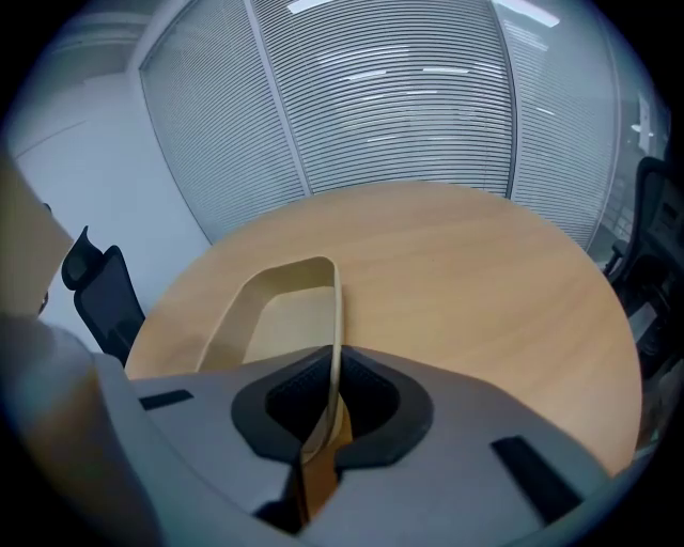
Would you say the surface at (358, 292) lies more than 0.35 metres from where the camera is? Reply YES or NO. NO.
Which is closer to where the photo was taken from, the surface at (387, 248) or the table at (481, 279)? The table at (481, 279).
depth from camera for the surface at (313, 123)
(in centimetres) Approximately 58.3 centimetres.
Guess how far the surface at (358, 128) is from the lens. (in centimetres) Approximately 57.7 centimetres.
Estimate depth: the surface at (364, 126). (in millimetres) Approximately 566 millimetres.
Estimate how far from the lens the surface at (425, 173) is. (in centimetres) Approximately 64.8 centimetres.
